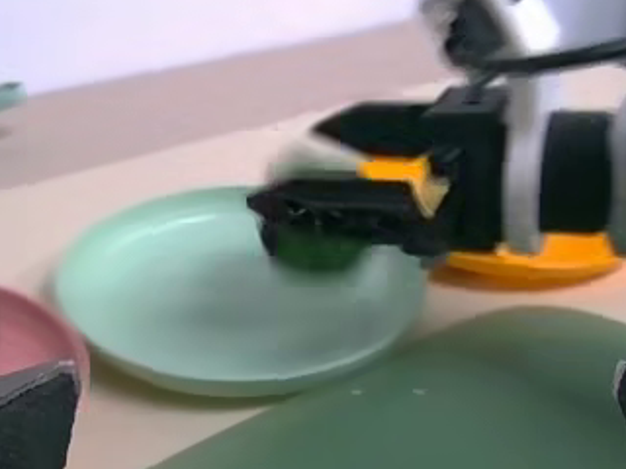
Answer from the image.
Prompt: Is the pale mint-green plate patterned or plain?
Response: Plain, with no pattern

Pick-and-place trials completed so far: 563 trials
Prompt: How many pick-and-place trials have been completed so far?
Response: 563 trials

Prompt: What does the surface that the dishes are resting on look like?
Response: They are resting on a flat, light beige surface.

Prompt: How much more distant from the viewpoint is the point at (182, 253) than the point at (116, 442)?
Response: 13.5cm.

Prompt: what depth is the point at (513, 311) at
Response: 40.3cm.

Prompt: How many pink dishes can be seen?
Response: One

